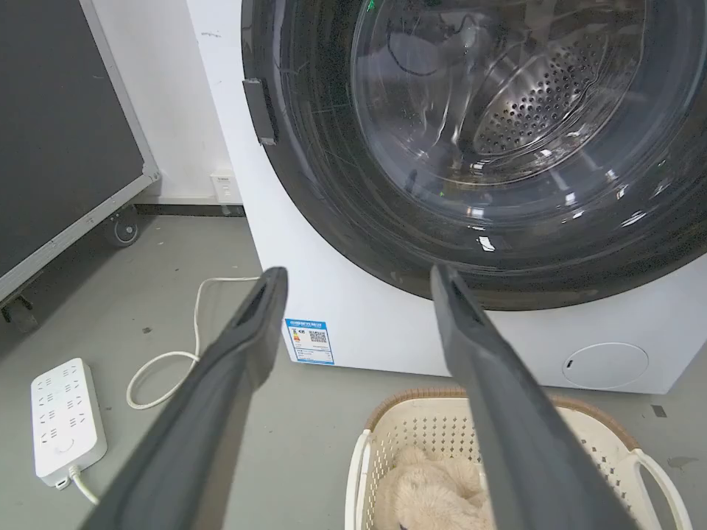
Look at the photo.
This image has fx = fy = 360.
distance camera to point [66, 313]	88 centimeters
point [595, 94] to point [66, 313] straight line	112 centimeters
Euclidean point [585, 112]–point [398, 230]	23 centimeters
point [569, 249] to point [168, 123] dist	107 centimeters
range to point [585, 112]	35 centimeters
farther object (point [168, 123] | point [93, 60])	point [168, 123]
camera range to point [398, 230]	40 centimeters
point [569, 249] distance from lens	36 centimeters
